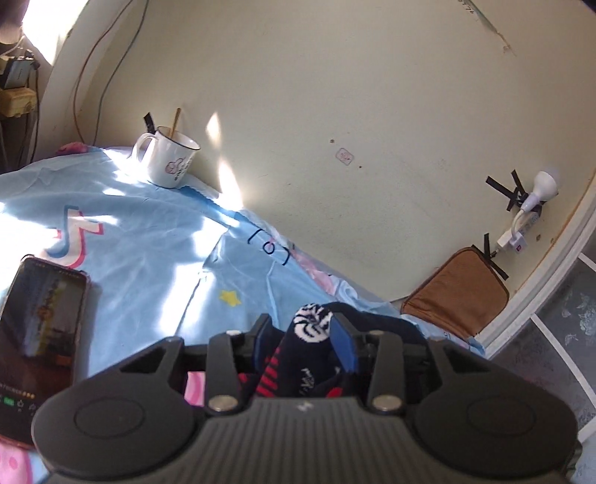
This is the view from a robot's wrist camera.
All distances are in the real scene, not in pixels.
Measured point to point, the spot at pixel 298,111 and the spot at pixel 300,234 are 0.255 metres apart.
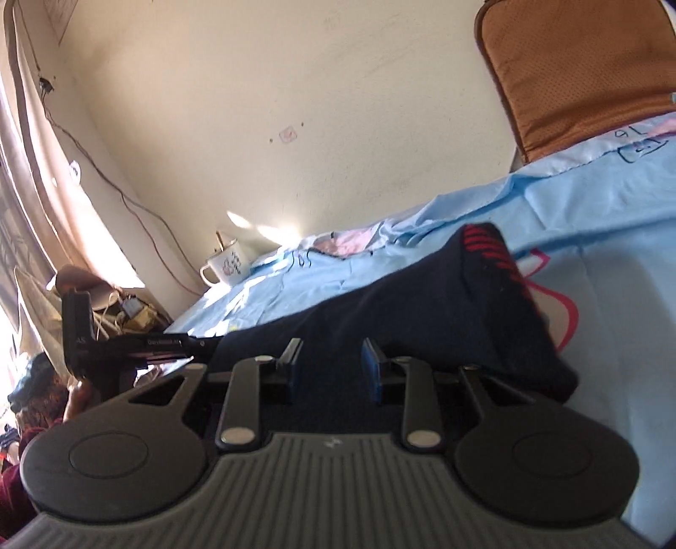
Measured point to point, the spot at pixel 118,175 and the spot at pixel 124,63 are 0.317 metres apart.
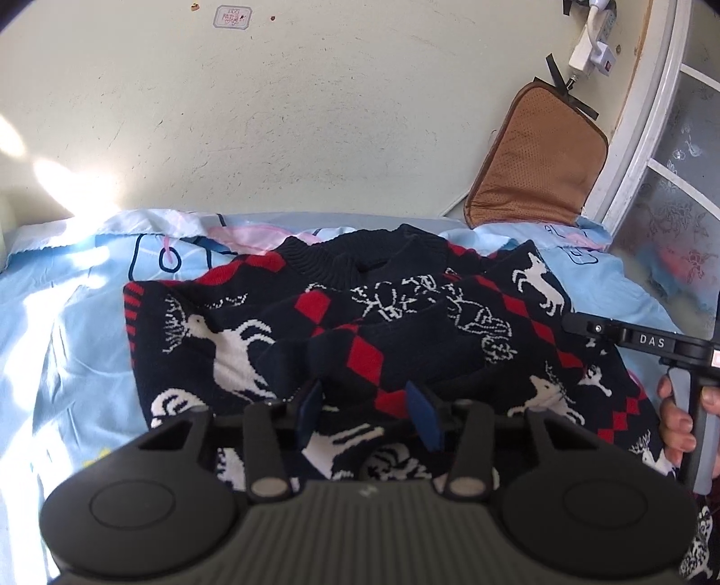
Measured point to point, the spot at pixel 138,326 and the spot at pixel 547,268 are 0.329 metres apart.
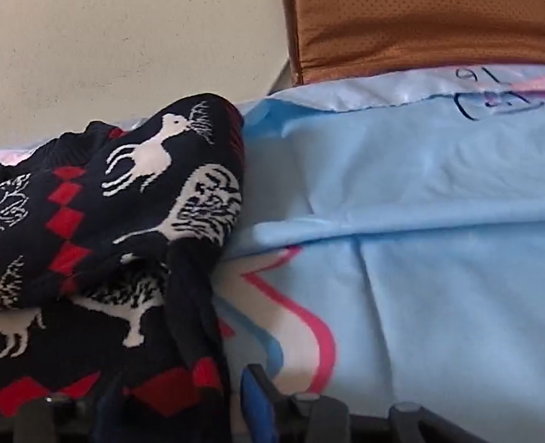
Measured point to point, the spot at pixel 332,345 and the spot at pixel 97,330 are 0.093 metres apart.
